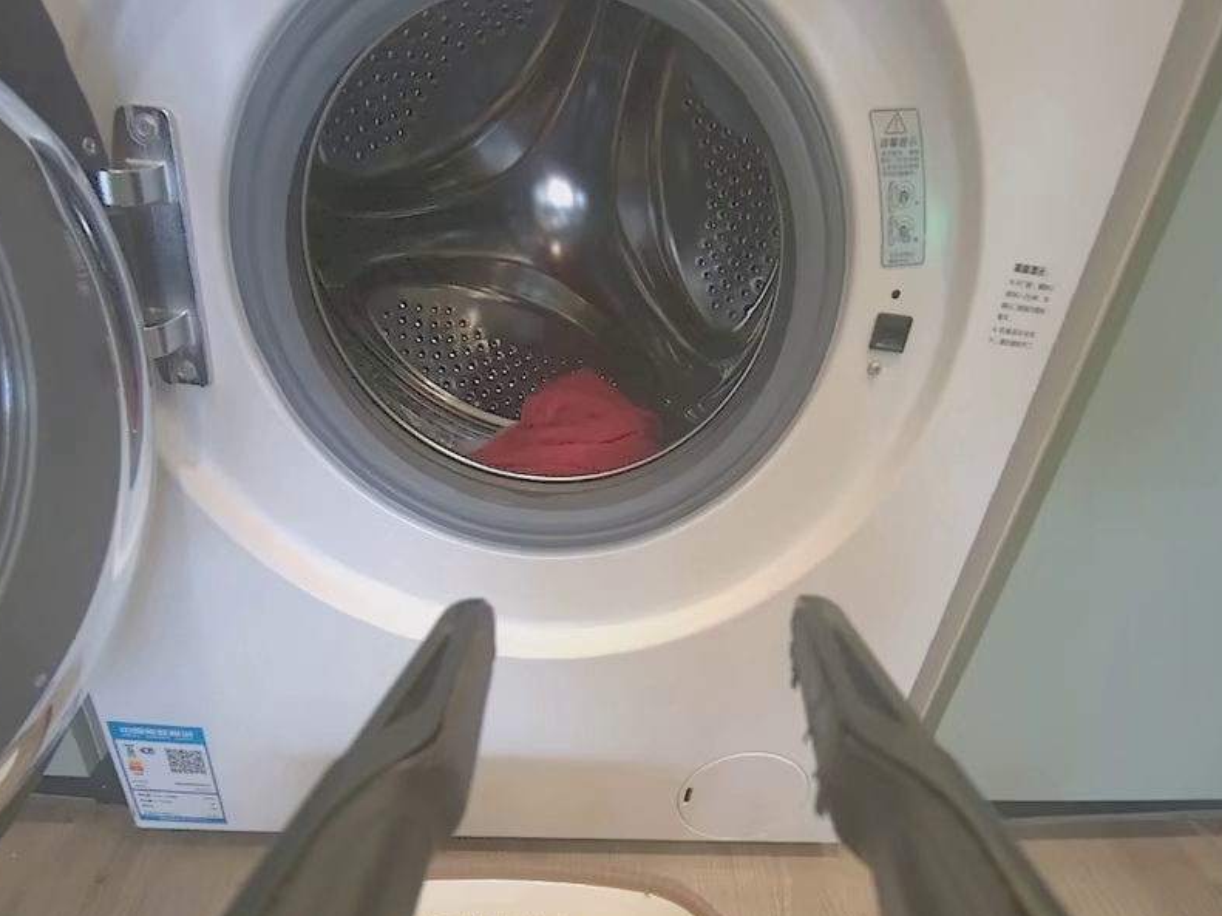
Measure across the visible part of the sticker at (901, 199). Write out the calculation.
Physical size: about 8.0 cm
Endpoints: (894, 110), (907, 265)
Size in the image = sqrt((907 - 894)^2 + (265 - 110)^2) = 156 px
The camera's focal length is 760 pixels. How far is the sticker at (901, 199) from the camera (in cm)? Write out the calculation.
Depth = focal length * physical size / size in the image = 760 * 8.0 / 156 = 39.0 cm
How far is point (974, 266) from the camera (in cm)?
41.4
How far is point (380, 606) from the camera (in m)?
0.515
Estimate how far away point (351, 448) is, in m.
0.459
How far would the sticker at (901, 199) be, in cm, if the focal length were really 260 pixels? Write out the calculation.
Depth = focal length * physical size / size in the image = 260 * 8.0 / 156 = 13.3 cm
